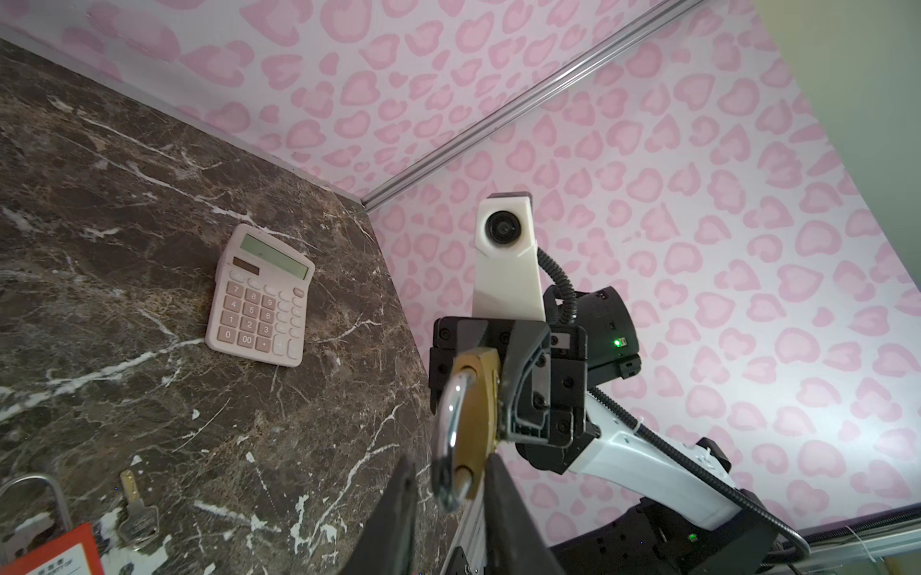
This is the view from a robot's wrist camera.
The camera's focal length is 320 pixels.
From the camera's view, which side of the gripper, right or left, is opposite the side the padlock seen at (68, 556) is on?
right

If someone slid the padlock seen at (68, 556) farther out on the gripper's same side, would it move left or right as seen by the camera?
left

